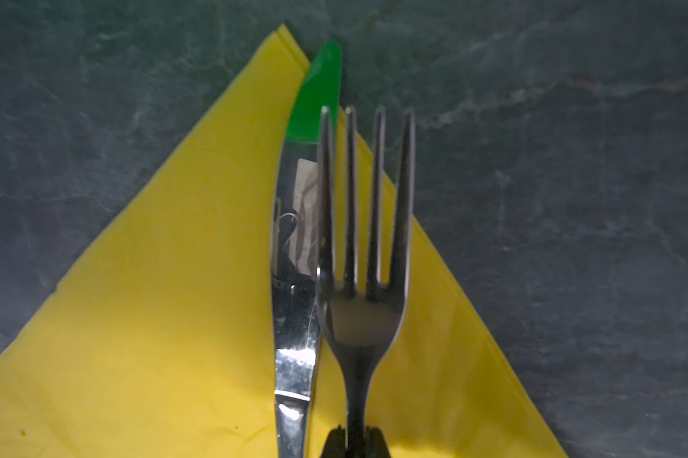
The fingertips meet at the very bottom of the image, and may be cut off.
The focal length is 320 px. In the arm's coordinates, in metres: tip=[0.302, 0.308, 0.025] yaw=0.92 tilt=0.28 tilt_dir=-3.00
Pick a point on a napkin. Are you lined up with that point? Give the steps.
Napkin: pixel (116, 386)
Spot straight below the gripper: (355, 426)
Error right in the picture: about -0.089 m
Error up in the picture: about 0.004 m
Picture right, in the arm's axes = (cos(yaw), sin(yaw)) = (cos(0.92), sin(0.92)) = (0.606, 0.796)
Picture up, in the arm's axes = (-sin(yaw), cos(yaw)) = (-0.796, 0.606)
Move = error right * picture right + error up * picture up = -0.089 * (0.606, 0.796) + 0.004 * (-0.796, 0.606) = (-0.057, -0.068) m
New position = tip + move = (0.302, 0.308) + (-0.057, -0.068) = (0.245, 0.240) m
Length of the move = sqrt((-0.057)^2 + (-0.068)^2) = 0.089 m
Lined up (within 0.02 m)? 0.089 >= 0.02, so no
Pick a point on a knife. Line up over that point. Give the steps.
Knife: pixel (295, 336)
Spot straight below the gripper: (355, 426)
Error right in the picture: about -0.017 m
Error up in the picture: about 0.029 m
Picture right, in the arm's axes = (cos(yaw), sin(yaw)) = (cos(0.92), sin(0.92)) = (0.606, 0.796)
Picture up, in the arm's axes = (-sin(yaw), cos(yaw)) = (-0.796, 0.606)
Move = error right * picture right + error up * picture up = -0.017 * (0.606, 0.796) + 0.029 * (-0.796, 0.606) = (-0.033, 0.004) m
New position = tip + move = (0.302, 0.308) + (-0.033, 0.004) = (0.269, 0.312) m
Length of the move = sqrt((-0.033)^2 + 0.004^2) = 0.033 m
Already lined up (within 0.02 m)? 0.033 >= 0.02, so no
